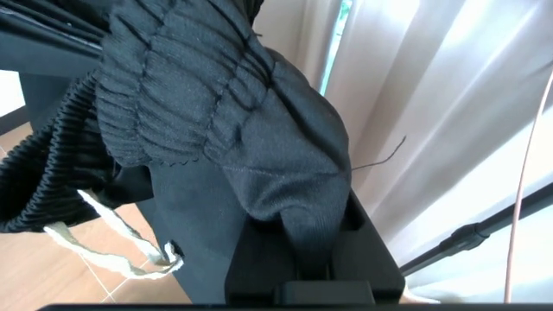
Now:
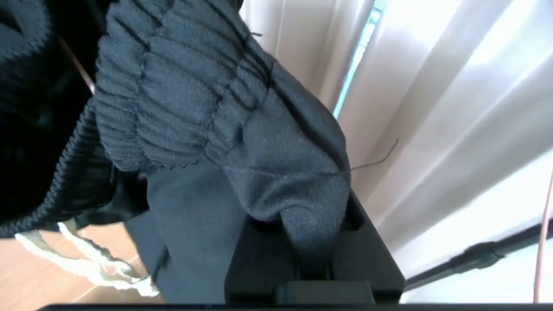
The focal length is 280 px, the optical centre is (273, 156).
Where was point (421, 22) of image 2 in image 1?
[392, 8]
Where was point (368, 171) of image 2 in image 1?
[356, 160]
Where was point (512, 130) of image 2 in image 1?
[490, 110]
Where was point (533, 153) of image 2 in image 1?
[511, 130]
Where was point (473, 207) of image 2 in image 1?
[459, 188]
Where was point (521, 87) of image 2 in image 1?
[495, 67]
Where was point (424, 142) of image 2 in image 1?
[407, 128]
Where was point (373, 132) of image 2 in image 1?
[357, 122]
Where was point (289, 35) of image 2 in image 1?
[264, 31]
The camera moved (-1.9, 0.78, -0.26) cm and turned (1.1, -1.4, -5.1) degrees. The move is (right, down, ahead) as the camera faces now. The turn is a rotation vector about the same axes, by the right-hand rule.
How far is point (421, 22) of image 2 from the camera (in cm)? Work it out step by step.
Match in image 1: (392, 8)
Lens distortion: small
With the camera's turn undone = (392, 8) rotated by (-1.1, 1.4, 5.1) degrees = (412, 25)
Disparity in x = 412 - 421 = -9 px, too small to triangulate
Depth ~ 51.9 cm
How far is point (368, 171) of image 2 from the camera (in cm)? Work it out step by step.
Match in image 1: (356, 160)
Lens distortion: small
With the camera's turn undone = (356, 160) rotated by (-1.1, 1.4, 5.1) degrees = (363, 173)
Disparity in x = 363 - 368 = -5 px, too small to triangulate
Depth ~ 86.9 cm
